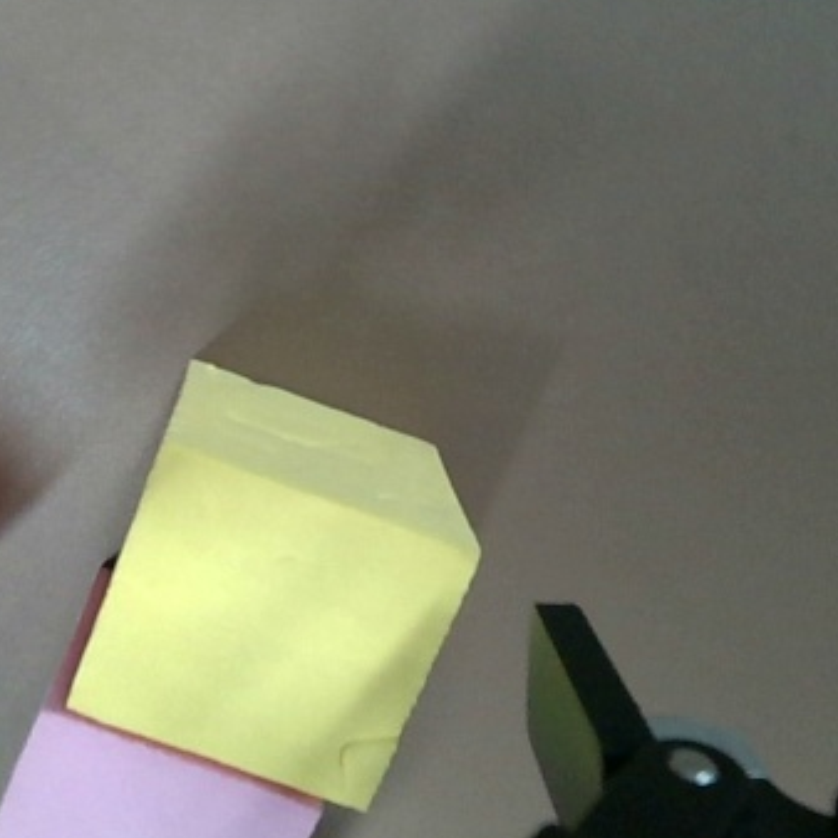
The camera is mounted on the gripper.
Rejecting the object shown higher in the frame, which of the pink block at pixel [97, 802] or the yellow block at pixel [296, 564] would be chosen?
Answer:
The pink block.
If the pink block at pixel [97, 802] got shoved away from the yellow block at pixel [296, 564], would it move to the right from the camera's view?
Answer:
No.
To drag the yellow block at pixel [296, 564] away from the pink block at pixel [97, 802], should I pull it leftward in the picture?
Answer:
No.
